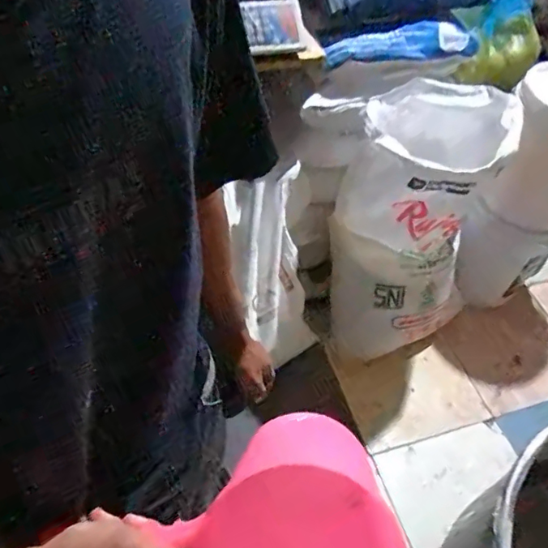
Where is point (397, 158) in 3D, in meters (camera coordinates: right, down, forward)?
(0.292, -0.273, 1.223)

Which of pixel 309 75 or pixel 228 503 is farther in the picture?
pixel 309 75

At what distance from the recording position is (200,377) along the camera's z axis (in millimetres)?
521

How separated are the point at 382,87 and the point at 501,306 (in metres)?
0.92

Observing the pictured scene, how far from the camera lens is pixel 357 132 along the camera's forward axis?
128.6 cm

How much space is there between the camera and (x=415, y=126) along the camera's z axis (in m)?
1.39

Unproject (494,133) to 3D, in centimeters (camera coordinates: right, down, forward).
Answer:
(62.8, -40.0, 147.4)

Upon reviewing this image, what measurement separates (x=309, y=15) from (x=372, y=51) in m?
0.18

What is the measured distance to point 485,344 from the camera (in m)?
1.72

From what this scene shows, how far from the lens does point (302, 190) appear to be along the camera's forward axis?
1.45 metres

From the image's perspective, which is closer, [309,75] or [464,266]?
[309,75]

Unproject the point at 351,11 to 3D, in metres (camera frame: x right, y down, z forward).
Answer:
(0.177, -0.600, 1.186)

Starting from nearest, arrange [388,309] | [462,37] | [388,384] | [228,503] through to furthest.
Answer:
1. [228,503]
2. [462,37]
3. [388,309]
4. [388,384]

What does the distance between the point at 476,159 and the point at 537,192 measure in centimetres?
19.5

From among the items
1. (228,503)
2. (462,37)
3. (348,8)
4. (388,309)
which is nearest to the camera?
(228,503)

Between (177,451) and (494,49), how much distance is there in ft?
4.60

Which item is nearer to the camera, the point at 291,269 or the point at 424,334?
the point at 291,269

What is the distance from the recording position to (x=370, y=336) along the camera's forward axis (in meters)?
1.62

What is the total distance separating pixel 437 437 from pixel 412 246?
65.8 centimetres

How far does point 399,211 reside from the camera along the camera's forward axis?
1.27 metres

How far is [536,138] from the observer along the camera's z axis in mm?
1384

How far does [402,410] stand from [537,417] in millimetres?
387

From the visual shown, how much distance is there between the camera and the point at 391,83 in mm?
1300
